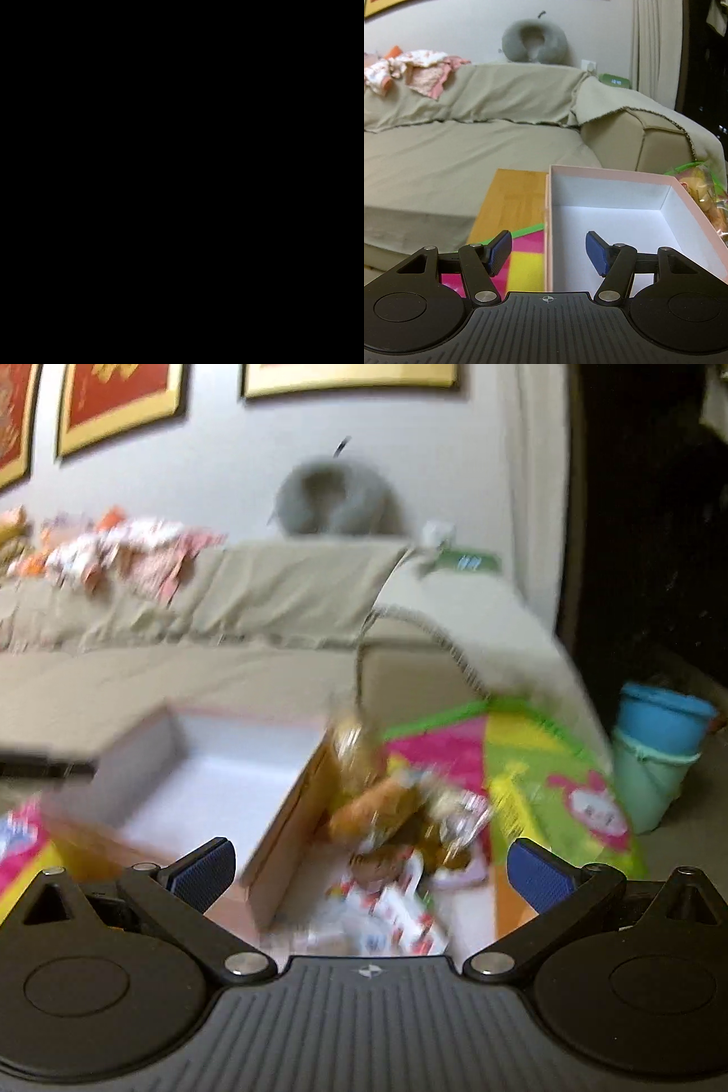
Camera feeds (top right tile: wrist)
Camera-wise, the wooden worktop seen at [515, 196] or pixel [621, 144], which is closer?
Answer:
Looks like the wooden worktop seen at [515, 196].
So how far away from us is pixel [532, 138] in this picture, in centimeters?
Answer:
Pixel [532, 138] sits about 71.7 centimeters away.
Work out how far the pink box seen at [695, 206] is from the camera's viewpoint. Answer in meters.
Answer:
Around 0.220 meters.
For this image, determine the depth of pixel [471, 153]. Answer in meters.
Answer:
The depth is 0.578 meters.
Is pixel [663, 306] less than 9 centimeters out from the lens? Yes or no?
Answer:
yes
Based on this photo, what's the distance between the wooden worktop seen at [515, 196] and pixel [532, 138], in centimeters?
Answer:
About 42.1 centimeters, straight-line.
